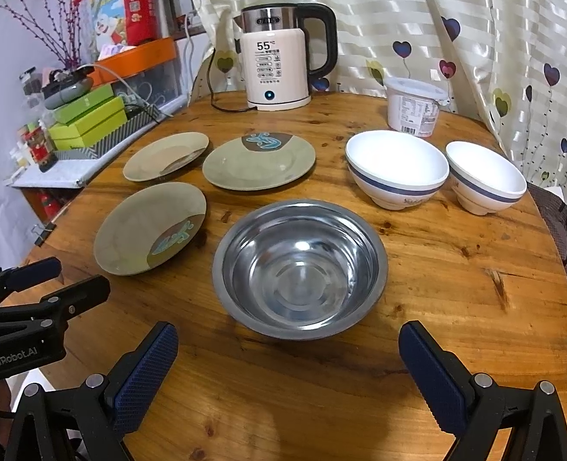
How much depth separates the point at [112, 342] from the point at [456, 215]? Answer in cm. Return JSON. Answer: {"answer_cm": 7.5}
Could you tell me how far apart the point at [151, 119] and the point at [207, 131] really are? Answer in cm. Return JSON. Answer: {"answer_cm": 27.1}
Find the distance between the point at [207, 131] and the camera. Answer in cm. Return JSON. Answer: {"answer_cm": 47.3}
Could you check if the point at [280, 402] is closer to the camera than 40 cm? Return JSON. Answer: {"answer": true}
